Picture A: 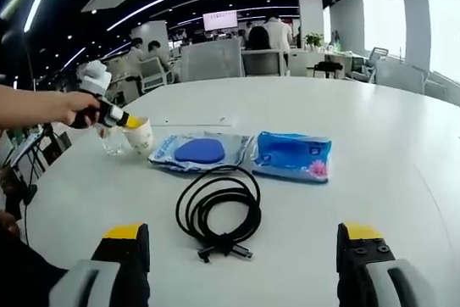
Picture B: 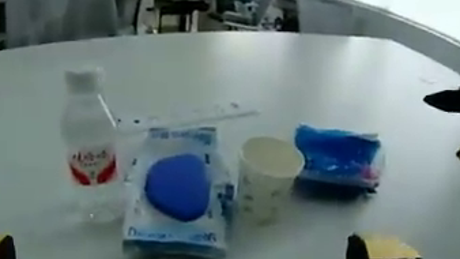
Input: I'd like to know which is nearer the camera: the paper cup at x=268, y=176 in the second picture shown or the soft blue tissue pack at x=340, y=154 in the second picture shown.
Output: The closer one is the paper cup.
